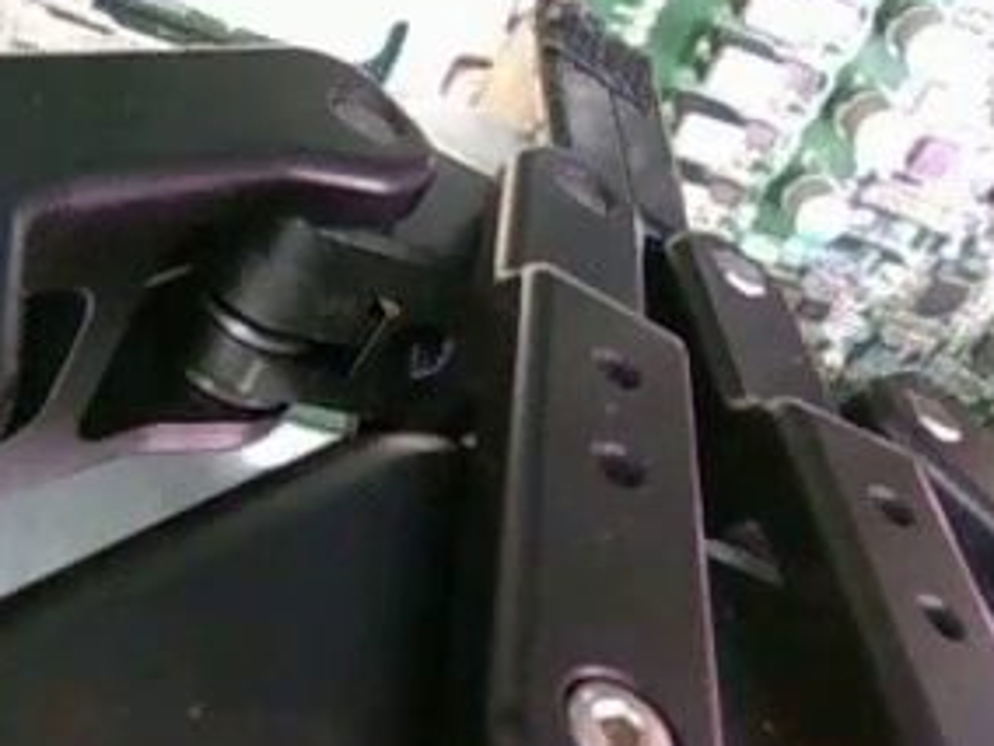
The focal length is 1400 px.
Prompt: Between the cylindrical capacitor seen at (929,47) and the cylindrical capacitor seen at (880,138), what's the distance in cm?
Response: 1.5 cm

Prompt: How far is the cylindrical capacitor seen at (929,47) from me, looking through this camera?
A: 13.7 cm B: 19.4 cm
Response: B

